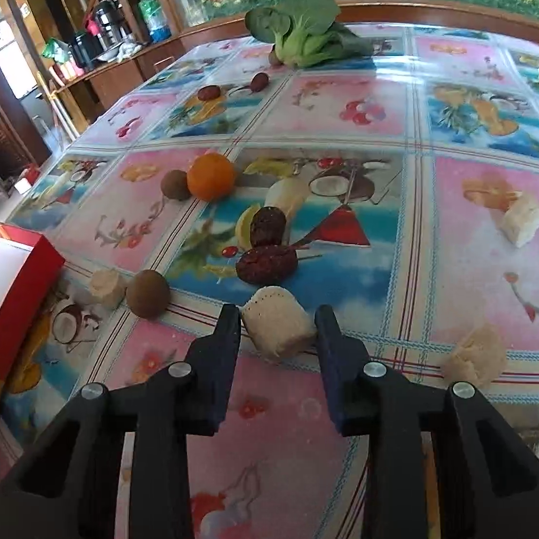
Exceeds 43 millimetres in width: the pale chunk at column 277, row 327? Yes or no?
No.
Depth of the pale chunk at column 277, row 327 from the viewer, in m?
0.107 metres.
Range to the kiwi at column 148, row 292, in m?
0.139 metres.
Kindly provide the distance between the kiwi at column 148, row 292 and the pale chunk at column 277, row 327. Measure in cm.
7.2 centimetres.
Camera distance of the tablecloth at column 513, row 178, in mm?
149 millimetres.
